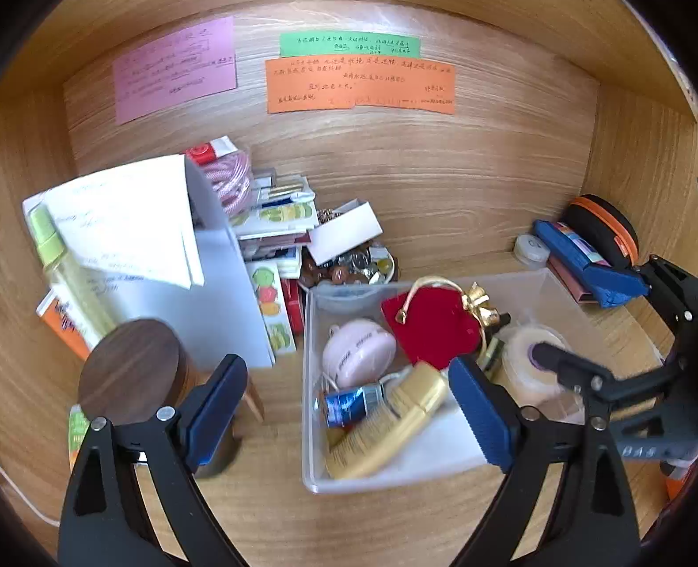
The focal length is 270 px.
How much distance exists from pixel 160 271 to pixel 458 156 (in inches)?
13.05

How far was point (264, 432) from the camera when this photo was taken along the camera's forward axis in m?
0.20

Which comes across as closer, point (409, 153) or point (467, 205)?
point (409, 153)

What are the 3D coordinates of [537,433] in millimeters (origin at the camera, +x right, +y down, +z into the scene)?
(56, 45, 57)

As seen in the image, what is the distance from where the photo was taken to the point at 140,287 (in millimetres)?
179

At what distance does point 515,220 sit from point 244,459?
0.47 metres

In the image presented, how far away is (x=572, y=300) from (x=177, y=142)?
433 mm

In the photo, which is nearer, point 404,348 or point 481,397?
point 481,397

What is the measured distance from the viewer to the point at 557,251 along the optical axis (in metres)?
0.33

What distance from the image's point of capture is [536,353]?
16.4 cm

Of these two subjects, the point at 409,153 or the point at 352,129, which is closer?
the point at 352,129

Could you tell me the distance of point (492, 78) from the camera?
8.93 inches

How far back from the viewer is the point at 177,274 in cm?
12.4

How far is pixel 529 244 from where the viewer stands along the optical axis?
0.37m

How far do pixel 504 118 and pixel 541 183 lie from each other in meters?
0.14

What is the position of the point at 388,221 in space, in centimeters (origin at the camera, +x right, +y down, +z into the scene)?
(4.9, -7.8, 33.2)

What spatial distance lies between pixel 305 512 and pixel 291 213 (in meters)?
0.24

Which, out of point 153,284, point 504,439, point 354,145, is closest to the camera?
point 504,439

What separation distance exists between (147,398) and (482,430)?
0.15 metres

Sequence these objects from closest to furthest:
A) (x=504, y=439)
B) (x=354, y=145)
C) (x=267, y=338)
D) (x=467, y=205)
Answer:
(x=504, y=439) < (x=267, y=338) < (x=354, y=145) < (x=467, y=205)

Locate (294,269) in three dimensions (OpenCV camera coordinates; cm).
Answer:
(-4.5, -1.2, 22.2)

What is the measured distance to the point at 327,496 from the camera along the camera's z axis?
158mm

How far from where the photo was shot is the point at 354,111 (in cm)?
24.3
